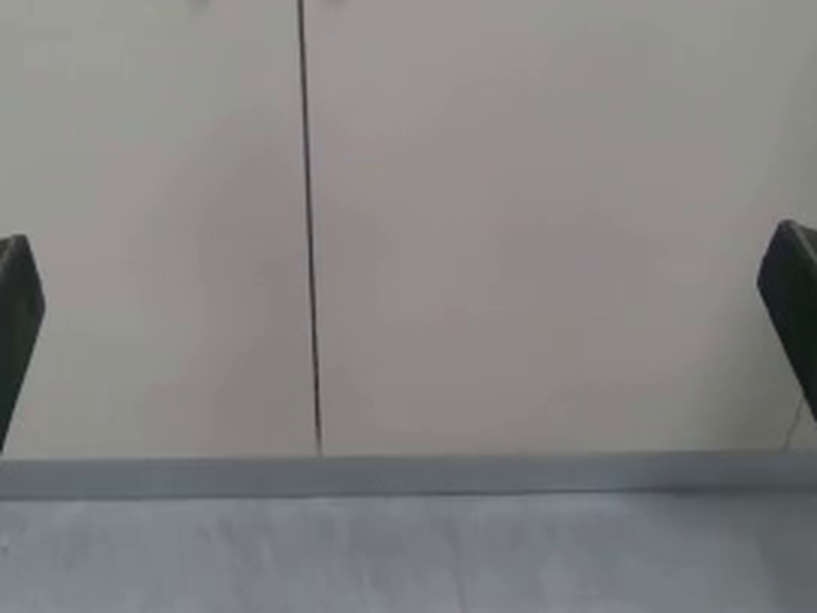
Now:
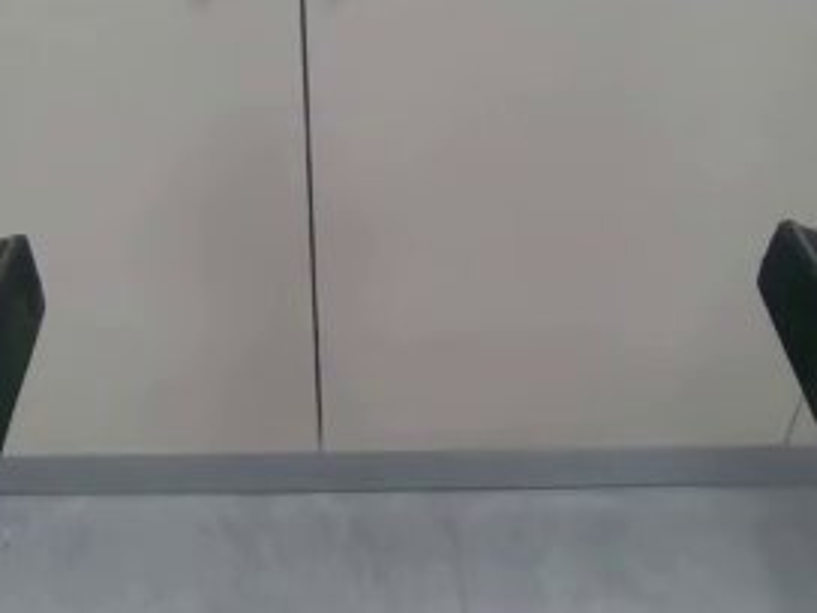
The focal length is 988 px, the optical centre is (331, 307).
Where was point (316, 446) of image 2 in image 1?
[315, 450]
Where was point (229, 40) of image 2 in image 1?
[227, 44]
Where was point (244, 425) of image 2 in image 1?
[243, 429]
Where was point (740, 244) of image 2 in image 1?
[737, 250]
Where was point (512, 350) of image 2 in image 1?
[510, 354]
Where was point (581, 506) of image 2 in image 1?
[580, 510]
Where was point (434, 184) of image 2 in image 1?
[432, 188]
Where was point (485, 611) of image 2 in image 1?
out of view
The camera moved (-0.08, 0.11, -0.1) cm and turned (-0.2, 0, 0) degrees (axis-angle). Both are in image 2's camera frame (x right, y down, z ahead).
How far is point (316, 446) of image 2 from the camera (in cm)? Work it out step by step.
In image 1: (315, 450)
Lens distortion: small
Corrected for the turn = (315, 450) rotated by (0.2, 0, 0) degrees = (315, 446)
Disparity in x = 315 - 316 = -1 px, too small to triangulate
Depth by eye ≈ 88.5 cm
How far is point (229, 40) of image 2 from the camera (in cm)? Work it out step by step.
In image 1: (227, 44)
Lens distortion: small
Corrected for the turn = (227, 44) rotated by (0.2, 0, 0) degrees = (227, 40)
Disparity in x = 227 - 229 = -2 px, too small to triangulate
Depth by eye ≈ 63.7 cm
